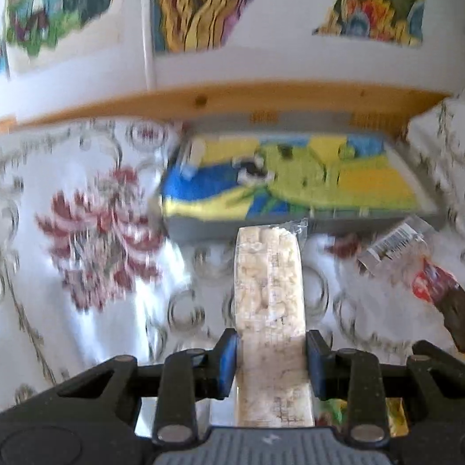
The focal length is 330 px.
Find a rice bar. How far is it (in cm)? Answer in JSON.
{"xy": [272, 375], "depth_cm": 13.2}
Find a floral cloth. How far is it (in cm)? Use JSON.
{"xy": [43, 269], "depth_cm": 27.4}
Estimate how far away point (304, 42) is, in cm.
51.0
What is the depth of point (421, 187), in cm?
44.0
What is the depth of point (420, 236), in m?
0.207
